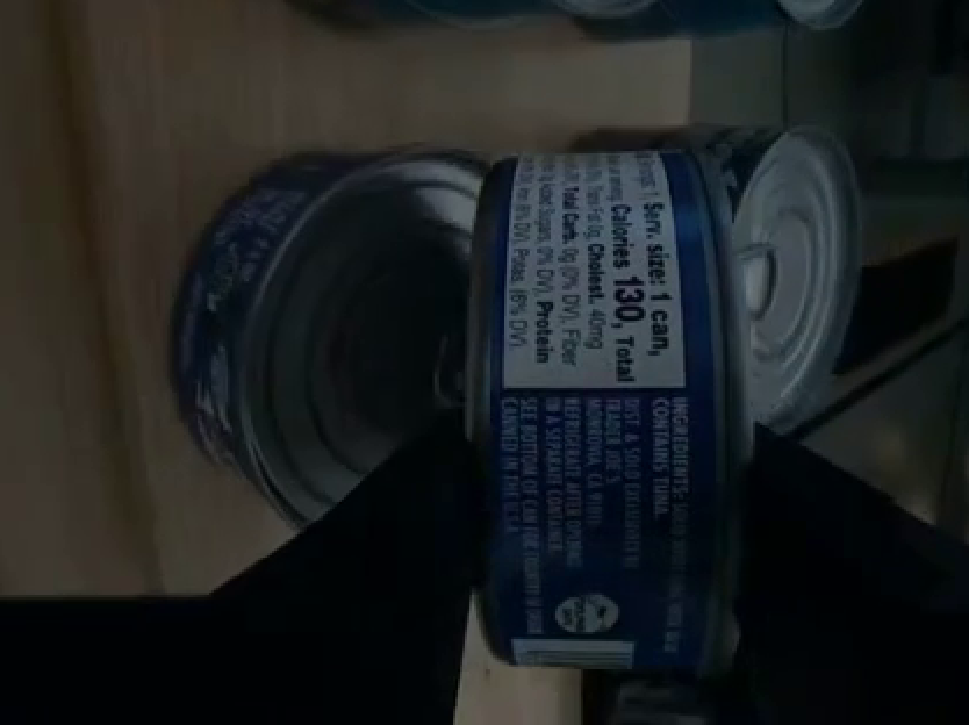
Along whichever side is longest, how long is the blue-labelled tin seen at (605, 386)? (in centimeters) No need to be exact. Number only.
7
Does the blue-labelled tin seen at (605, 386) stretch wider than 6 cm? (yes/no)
no
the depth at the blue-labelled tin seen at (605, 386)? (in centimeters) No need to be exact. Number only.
9
